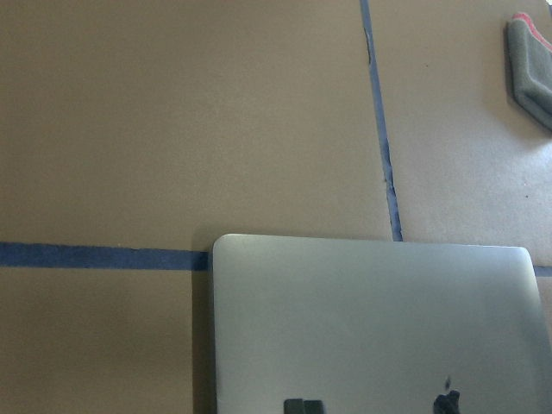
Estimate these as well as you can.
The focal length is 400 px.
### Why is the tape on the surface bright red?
It isn't red; the tape is blue.

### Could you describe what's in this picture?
A closed silver laptop with a dark apple-shaped logo lies on a tan surface crossed by strips of blue tape. A folded grey cloth item with a pink edge sits in the upper right corner. A small dark object shows at the bottom edge of the view.

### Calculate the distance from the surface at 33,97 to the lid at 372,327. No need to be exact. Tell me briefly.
From the surface at 33,97 to the lid at 372,327 it is 216 mm.

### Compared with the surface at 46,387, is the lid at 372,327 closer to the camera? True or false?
False.

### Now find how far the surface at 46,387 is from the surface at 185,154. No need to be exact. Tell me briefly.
The distance from the surface at 185,154 to the surface at 46,387 is 122 mm.

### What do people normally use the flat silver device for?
It's a laptop, used for computing tasks like writing, browsing and running programs.

